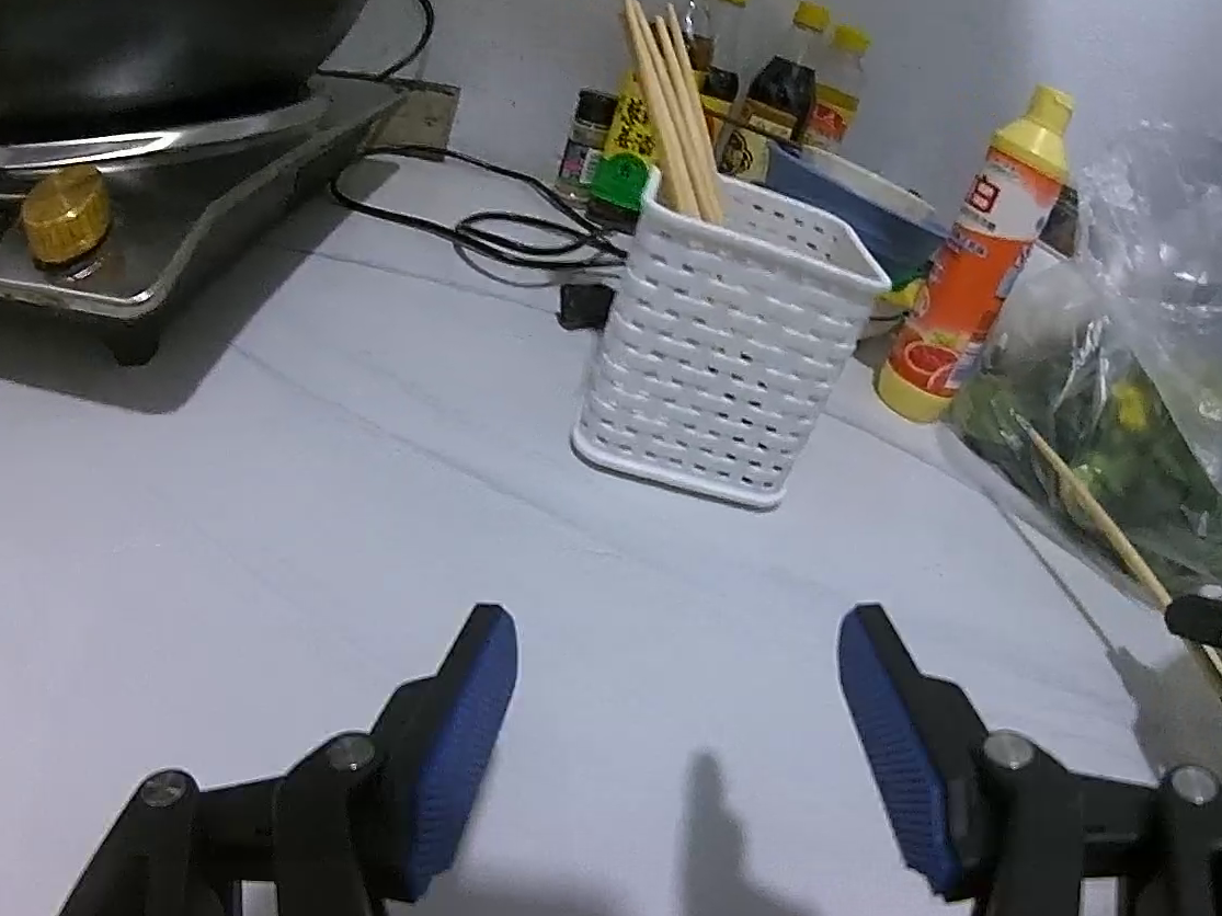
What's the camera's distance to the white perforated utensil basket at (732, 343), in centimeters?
About 25.1 centimeters from the camera.

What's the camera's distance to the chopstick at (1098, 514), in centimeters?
About 34.2 centimeters from the camera.

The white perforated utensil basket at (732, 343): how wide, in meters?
0.094 meters or so.

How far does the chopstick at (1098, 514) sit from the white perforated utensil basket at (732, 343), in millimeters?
Straight line: 261 millimeters.

